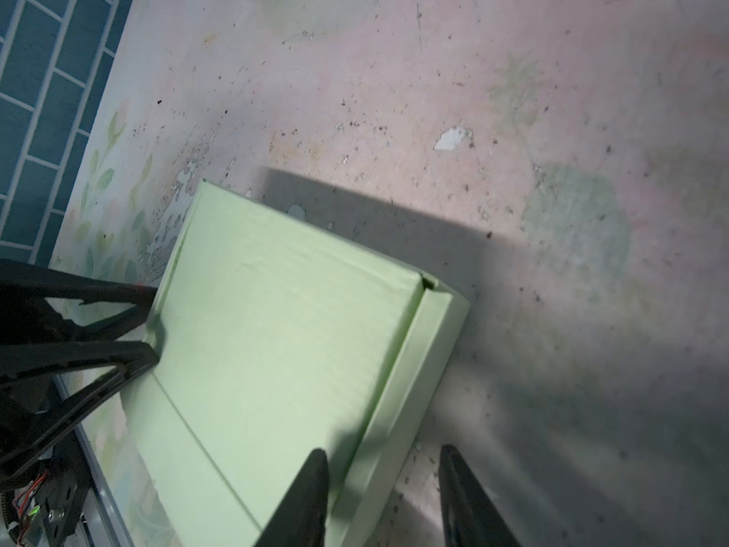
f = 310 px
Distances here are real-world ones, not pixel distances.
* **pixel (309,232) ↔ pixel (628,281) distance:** 11.2 cm
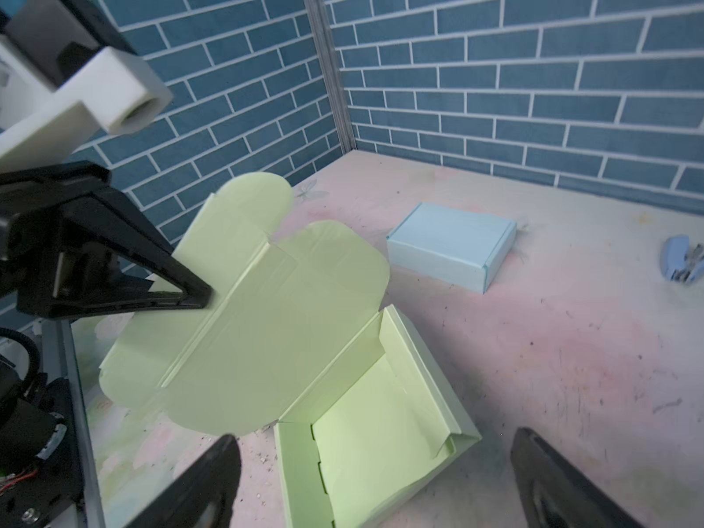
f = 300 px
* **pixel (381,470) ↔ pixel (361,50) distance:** 78.4 cm
